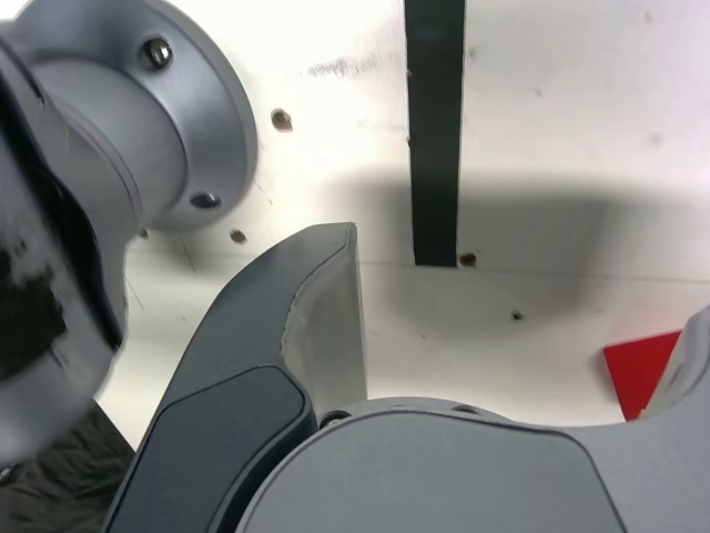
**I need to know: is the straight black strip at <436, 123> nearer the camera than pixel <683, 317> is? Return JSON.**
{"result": true}

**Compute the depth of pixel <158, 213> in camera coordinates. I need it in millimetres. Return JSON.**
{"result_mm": 172}

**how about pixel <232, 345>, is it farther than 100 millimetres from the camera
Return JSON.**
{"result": false}

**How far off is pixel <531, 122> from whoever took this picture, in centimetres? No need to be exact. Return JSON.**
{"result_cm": 16}

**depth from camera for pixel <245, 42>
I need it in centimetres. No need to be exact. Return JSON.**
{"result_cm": 16}

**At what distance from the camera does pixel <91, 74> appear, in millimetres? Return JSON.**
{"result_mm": 149}

